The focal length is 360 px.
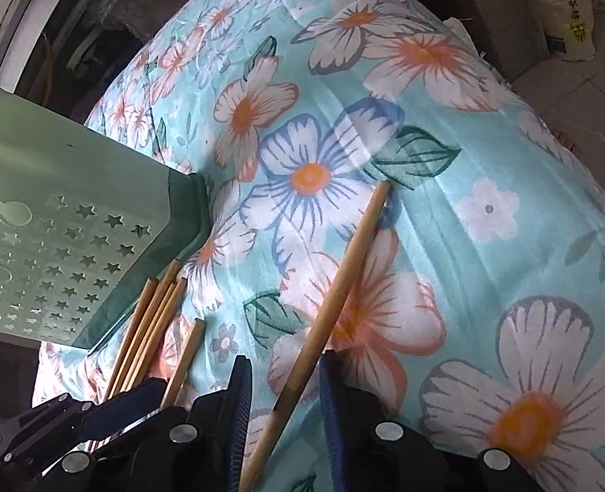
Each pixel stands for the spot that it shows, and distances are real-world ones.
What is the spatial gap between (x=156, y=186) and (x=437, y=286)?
15.2 cm

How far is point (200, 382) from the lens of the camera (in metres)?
0.154

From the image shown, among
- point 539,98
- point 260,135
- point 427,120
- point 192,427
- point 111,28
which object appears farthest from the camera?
point 539,98

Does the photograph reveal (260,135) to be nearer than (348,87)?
No

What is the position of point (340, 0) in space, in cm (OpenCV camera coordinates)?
(2.4, -14.1, 17.0)

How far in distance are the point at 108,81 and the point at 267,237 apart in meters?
0.805

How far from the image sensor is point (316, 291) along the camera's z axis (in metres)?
0.125

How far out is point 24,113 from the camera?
0.130m

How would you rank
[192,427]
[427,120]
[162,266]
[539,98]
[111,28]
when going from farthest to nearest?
[539,98] > [111,28] > [162,266] > [427,120] > [192,427]

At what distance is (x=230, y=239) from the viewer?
0.164m

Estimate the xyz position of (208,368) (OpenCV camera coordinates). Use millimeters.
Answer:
(-42, 55, 153)

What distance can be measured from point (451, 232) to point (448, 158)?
23 millimetres

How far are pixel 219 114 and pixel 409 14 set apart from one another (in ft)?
0.396

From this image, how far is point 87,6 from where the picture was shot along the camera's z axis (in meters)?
0.406

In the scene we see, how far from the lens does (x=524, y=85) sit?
1.864 feet

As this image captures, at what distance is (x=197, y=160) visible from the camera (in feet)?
0.709

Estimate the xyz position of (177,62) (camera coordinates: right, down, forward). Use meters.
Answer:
(-0.105, -0.161, 0.270)

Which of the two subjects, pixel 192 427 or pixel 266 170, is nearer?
pixel 192 427

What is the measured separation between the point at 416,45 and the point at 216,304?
0.480 feet

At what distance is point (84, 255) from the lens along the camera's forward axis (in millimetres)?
176

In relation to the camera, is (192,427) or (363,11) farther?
(363,11)

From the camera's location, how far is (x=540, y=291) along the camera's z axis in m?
0.079

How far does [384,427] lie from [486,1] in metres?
0.649
